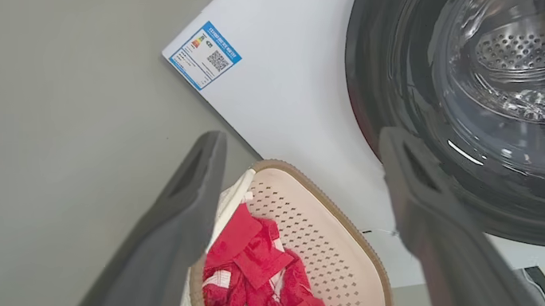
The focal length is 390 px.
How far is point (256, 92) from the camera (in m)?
0.579
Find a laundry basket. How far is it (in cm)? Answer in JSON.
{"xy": [346, 272], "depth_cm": 55.9}
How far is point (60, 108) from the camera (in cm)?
44.4
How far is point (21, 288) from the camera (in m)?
0.357
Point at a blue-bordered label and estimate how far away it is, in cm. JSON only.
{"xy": [204, 57], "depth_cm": 57.5}
